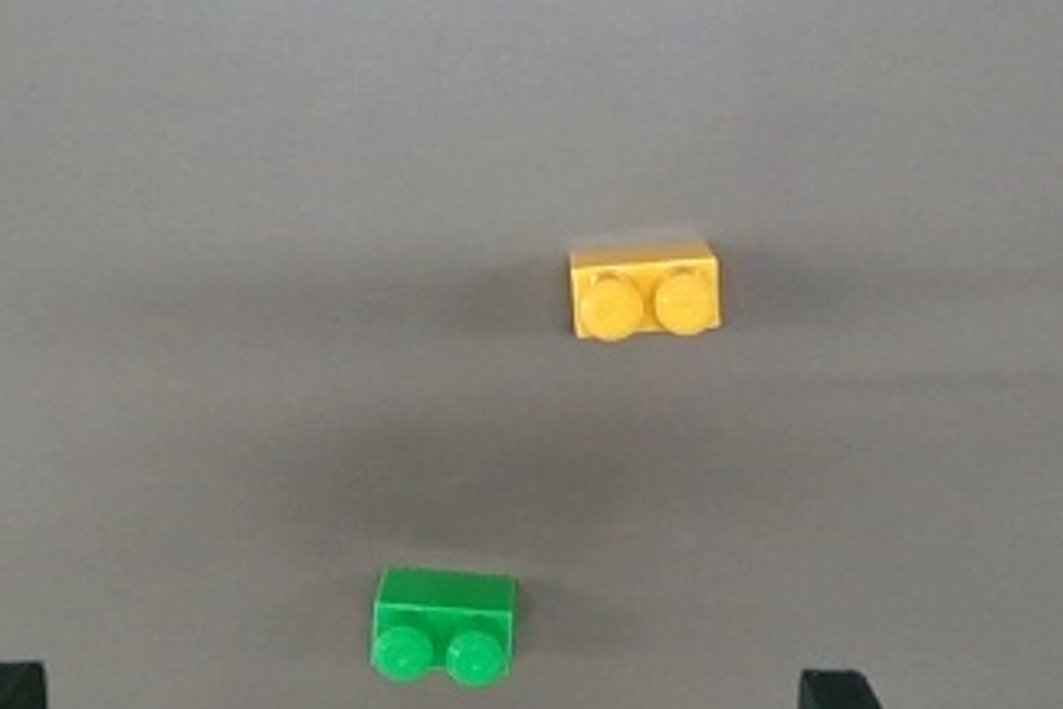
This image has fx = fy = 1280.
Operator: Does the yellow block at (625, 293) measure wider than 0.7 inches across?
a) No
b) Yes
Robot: b)
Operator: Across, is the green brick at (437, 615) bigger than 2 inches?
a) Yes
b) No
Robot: a)
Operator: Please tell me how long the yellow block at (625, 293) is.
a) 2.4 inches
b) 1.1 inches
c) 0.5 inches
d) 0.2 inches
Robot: a)
